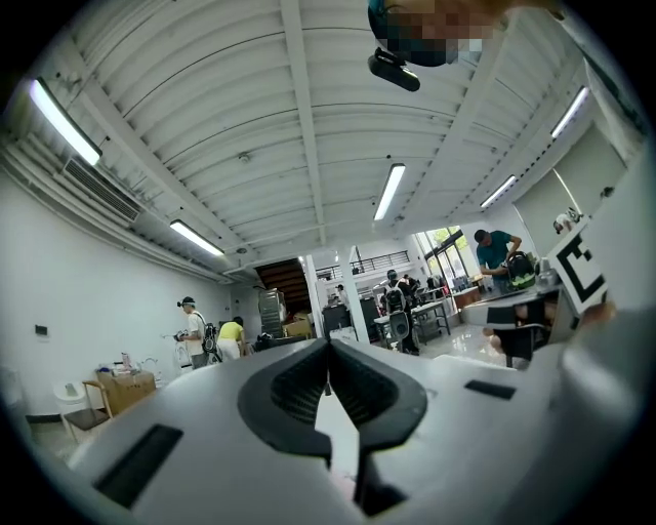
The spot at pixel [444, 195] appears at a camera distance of 2.828 m.
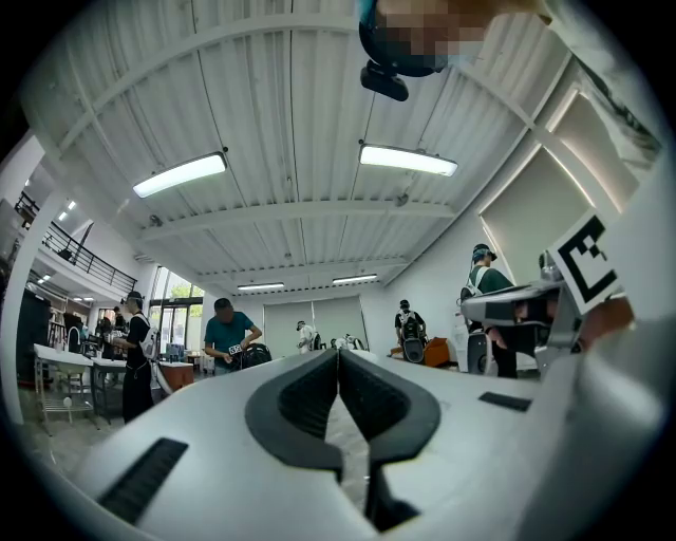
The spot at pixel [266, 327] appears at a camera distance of 4.707 m.
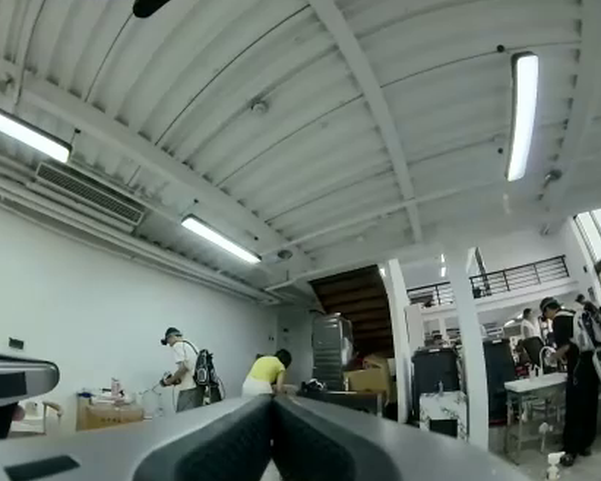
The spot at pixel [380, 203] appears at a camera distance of 2.598 m.
